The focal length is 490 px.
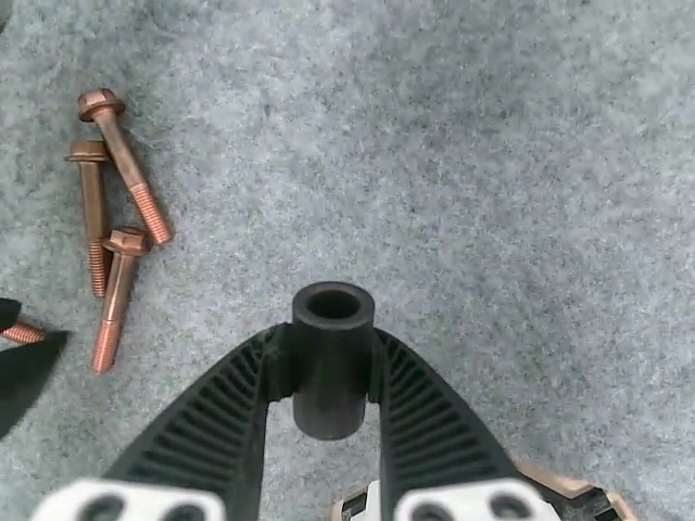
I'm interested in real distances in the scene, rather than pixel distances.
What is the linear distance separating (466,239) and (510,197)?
27mm

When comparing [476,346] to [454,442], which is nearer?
[454,442]

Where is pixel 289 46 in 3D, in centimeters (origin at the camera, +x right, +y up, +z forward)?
(-3.1, 9.8, 22.4)

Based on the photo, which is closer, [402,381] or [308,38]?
[402,381]

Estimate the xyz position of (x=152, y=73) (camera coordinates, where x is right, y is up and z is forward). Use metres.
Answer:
(-0.097, 0.089, 0.232)

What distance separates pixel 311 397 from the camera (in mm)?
122

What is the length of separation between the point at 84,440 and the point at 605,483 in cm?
26.2

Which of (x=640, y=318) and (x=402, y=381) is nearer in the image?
(x=402, y=381)

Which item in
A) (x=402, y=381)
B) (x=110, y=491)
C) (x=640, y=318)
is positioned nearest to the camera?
(x=110, y=491)

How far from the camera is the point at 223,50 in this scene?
0.227m

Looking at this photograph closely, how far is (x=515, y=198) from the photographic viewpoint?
0.726 feet

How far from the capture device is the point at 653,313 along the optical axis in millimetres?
220

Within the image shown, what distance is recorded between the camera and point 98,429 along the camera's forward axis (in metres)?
0.257

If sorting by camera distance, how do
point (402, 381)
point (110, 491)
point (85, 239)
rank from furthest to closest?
point (85, 239) → point (402, 381) → point (110, 491)

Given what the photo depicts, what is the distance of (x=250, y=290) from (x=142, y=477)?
16.4 centimetres

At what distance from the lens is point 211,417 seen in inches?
3.74

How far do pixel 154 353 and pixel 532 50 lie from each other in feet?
0.750

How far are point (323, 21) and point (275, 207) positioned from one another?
8.7cm

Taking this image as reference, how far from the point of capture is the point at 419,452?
89 mm

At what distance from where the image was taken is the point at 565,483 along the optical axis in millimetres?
233

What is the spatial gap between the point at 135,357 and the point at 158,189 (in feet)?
0.283

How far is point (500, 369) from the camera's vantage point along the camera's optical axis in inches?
9.08

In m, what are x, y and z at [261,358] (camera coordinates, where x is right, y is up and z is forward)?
(-0.023, -0.023, 0.115)
